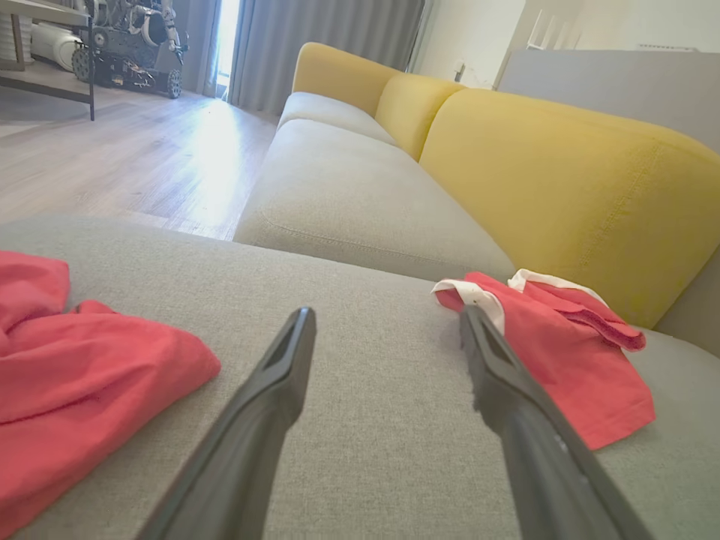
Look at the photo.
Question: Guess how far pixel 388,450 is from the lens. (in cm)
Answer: About 23.3cm from the camera.

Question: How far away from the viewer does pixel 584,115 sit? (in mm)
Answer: I'd estimate 793mm.

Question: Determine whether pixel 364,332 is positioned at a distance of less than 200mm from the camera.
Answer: no

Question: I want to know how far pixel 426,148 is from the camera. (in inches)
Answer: Somewhere near 62.6in.

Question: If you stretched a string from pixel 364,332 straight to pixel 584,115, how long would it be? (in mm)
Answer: Around 791mm.

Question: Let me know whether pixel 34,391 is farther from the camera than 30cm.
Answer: no

